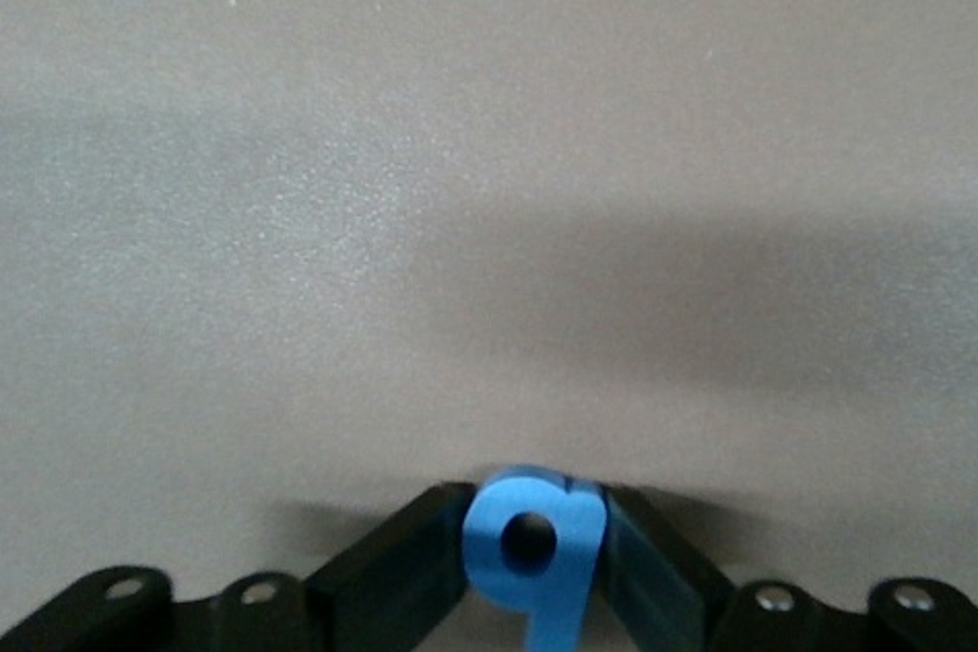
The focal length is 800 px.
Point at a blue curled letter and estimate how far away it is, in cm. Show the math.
Location: (535, 520)
Edges: (463, 550), (591, 581)
Size in pixels = √((591 − 463)² + (581 − 550)²) = 132 px
True size ≈ 2.3 cm
Distance = focal length × true size / size in pixels = 800 × 2.3 / 132 = 13.9 cm
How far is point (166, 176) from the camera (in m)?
0.152
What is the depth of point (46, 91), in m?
0.153
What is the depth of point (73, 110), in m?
0.153
